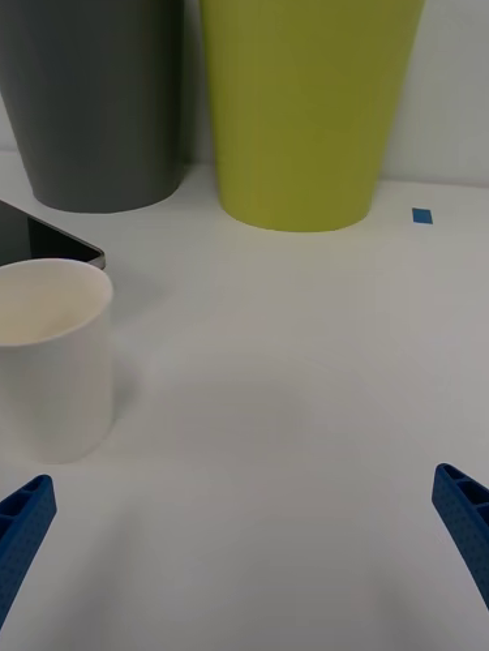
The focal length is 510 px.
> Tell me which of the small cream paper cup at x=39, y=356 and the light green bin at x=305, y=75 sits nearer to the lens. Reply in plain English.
Closer: the small cream paper cup
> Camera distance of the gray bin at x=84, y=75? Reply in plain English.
Maybe 428 mm.
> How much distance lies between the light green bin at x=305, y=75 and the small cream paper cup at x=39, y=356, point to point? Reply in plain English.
Roughly 309 mm in a straight line.
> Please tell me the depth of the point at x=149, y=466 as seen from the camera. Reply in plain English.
Maybe 256 mm.
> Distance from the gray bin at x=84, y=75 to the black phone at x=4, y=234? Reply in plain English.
Close to 154 mm.
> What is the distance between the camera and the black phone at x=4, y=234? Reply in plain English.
It's roughly 383 mm from the lens.
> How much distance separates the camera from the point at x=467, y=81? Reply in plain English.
About 537 mm.
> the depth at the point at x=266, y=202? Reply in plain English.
It's roughly 471 mm from the lens.
